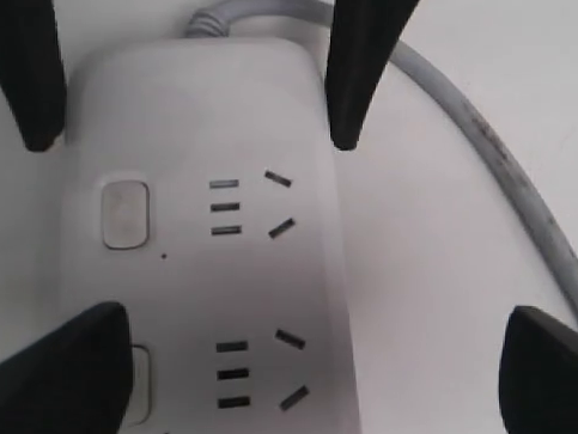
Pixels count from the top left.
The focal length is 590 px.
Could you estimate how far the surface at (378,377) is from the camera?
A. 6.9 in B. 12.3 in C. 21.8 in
A
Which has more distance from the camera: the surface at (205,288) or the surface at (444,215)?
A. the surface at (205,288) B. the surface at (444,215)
B
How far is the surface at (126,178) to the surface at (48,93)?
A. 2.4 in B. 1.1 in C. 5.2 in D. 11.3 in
B
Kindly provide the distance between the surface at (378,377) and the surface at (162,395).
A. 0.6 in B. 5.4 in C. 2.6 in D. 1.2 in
C
